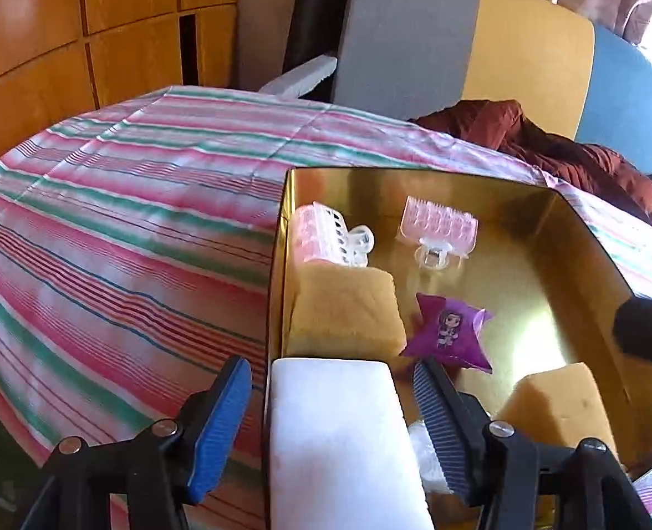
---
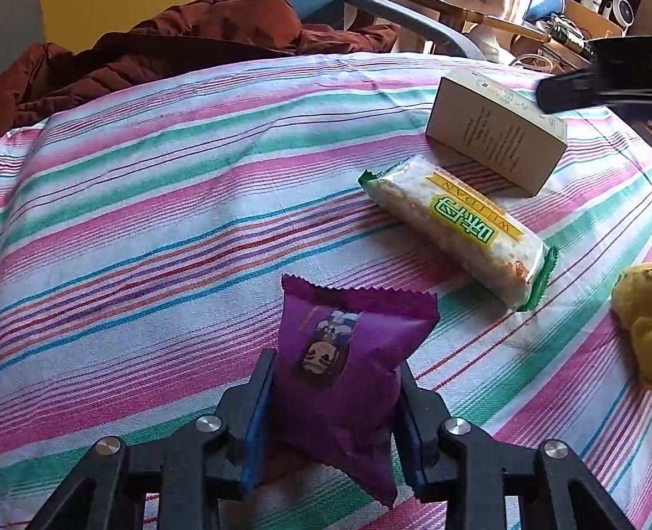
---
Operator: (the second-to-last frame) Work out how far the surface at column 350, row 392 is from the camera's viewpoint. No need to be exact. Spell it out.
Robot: fourteen centimetres
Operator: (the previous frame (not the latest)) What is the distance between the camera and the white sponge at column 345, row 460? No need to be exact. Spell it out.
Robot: eleven centimetres
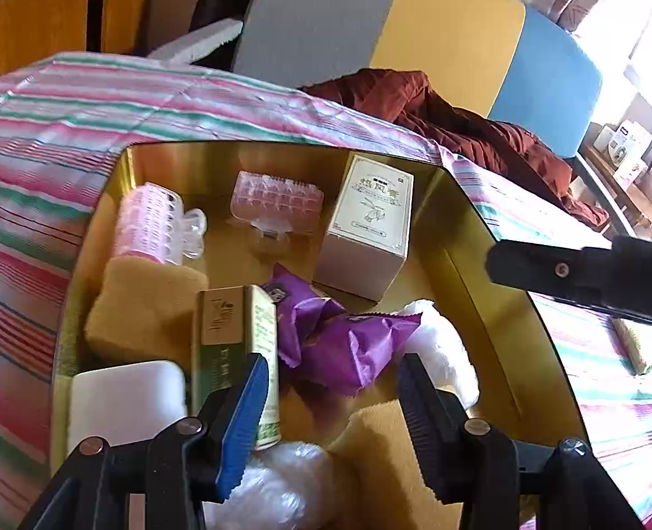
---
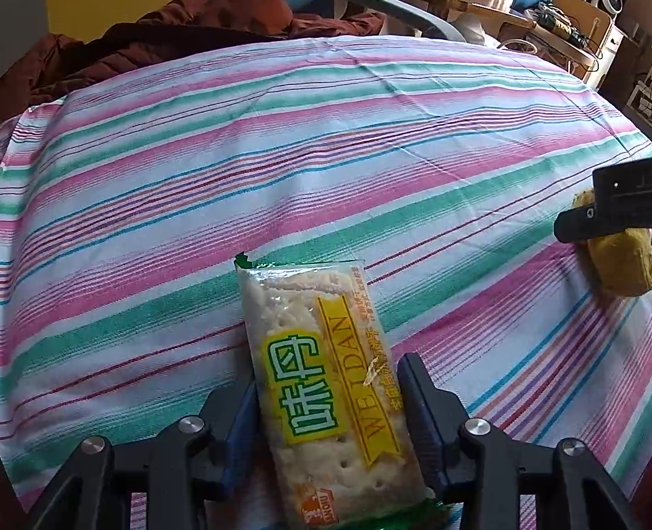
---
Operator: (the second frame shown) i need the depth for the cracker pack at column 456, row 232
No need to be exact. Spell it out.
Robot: fifteen centimetres
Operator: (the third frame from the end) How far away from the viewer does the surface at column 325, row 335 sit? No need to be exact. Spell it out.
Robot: nine centimetres
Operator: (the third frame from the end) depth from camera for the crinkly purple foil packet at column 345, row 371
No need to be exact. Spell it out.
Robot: nine centimetres
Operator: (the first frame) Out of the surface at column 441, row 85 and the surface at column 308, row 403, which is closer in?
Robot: the surface at column 308, row 403
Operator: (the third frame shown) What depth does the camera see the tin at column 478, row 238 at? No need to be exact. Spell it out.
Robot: twenty-six centimetres
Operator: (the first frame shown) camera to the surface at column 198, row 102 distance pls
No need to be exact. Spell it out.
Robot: fifty-three centimetres
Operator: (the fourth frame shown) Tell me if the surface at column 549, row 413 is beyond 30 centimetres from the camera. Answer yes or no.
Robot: no
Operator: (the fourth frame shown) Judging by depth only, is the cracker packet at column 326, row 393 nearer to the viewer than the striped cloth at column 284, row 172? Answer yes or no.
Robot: yes
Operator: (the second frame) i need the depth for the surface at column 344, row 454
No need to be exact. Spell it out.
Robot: eight centimetres
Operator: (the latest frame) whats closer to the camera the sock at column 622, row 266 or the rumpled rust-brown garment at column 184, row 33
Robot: the sock
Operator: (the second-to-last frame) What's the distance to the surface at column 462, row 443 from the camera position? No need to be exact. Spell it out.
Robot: seven centimetres
